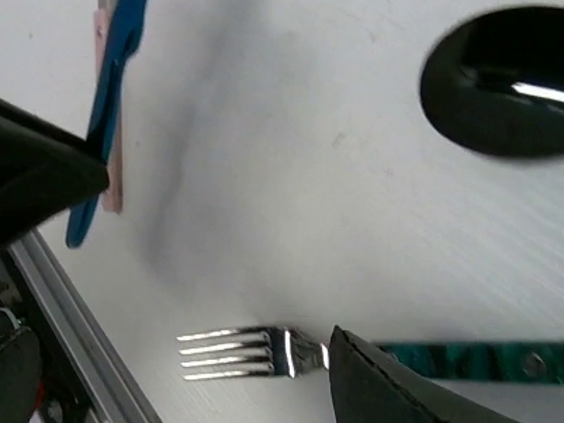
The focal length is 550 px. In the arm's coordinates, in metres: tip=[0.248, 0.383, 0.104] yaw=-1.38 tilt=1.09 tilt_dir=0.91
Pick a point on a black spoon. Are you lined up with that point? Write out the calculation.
Black spoon: pixel (537, 85)
Going straight down, the gripper lands at: (379, 303)
Gap right in the image ≈ 0.057 m
Gap up in the image ≈ 0.067 m
Image right, in the arm's axes = (cos(yaw), sin(yaw)) = (cos(-1.38), sin(-1.38)) = (0.190, -0.982)
Image up, in the arm's axes = (-sin(yaw), cos(yaw)) = (0.982, 0.190)
Move = gap right × image right + gap up × image up = 0.057 × (0.190, -0.982) + 0.067 × (0.982, 0.190) = (0.077, -0.043) m
New position = tip + move = (0.248, 0.383) + (0.077, -0.043) = (0.325, 0.340) m
Length of the move = √(0.077² + (-0.043)²) = 0.088 m
Lined up (within 0.02 m)? 0.088 ≥ 0.02, so no
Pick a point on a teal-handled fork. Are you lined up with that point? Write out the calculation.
Teal-handled fork: pixel (241, 353)
Going straight down, the gripper lands at: (379, 303)
Gap right in the image ≈ -0.074 m
Gap up in the image ≈ -0.037 m
Image right, in the arm's axes = (cos(yaw), sin(yaw)) = (cos(-1.38), sin(-1.38)) = (0.190, -0.982)
Image up, in the arm's axes = (-sin(yaw), cos(yaw)) = (0.982, 0.190)
Move = gap right × image right + gap up × image up = -0.074 × (0.190, -0.982) + (-0.037) × (0.982, 0.190) = (-0.050, 0.066) m
New position = tip + move = (0.248, 0.383) + (-0.050, 0.066) = (0.198, 0.449) m
Length of the move = √((-0.050)² + 0.066²) = 0.083 m
Lined up (within 0.02 m)? 0.083 ≥ 0.02, so no
